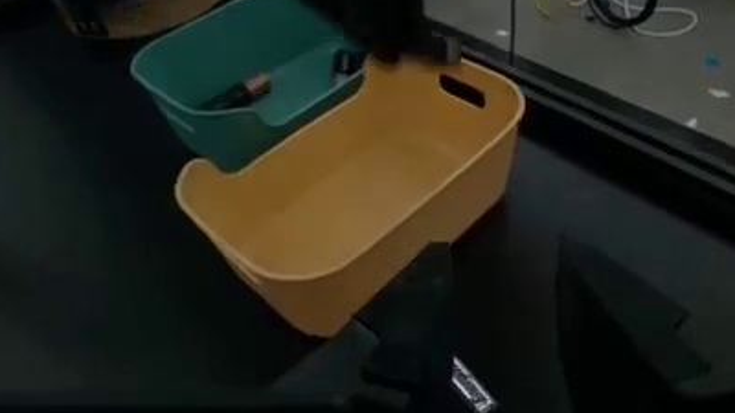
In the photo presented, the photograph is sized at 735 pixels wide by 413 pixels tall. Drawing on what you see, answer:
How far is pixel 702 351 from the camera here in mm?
62

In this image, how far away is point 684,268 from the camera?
10.62 inches

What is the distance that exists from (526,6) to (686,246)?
76.81 inches

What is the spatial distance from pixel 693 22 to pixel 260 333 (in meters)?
2.025

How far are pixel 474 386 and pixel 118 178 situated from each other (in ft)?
0.829

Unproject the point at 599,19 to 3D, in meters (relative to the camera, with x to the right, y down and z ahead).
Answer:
(0.790, -0.636, 1.915)

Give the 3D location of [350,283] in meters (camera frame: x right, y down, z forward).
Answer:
(-0.006, 0.031, 0.245)

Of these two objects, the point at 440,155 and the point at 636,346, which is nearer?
the point at 636,346

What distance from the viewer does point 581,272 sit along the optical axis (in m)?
0.086

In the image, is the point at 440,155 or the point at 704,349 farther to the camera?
the point at 440,155

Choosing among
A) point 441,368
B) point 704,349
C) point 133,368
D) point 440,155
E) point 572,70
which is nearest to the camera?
point 704,349

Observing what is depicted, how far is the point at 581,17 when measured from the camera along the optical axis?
1.941 m

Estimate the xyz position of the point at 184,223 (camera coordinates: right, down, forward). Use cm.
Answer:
(-9.9, 0.8, 34.3)

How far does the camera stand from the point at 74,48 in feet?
1.648

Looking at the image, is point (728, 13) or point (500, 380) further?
point (728, 13)

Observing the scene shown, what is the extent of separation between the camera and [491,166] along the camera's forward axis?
27.9 cm

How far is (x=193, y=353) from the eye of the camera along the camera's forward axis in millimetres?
284

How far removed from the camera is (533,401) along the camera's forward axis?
0.788 ft

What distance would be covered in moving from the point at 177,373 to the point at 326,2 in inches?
6.81

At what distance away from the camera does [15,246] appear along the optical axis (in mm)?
351

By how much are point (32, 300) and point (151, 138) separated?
0.408 ft

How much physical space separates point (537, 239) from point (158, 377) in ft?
0.612

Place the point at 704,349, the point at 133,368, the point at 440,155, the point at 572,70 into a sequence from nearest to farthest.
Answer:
the point at 704,349 → the point at 133,368 → the point at 440,155 → the point at 572,70
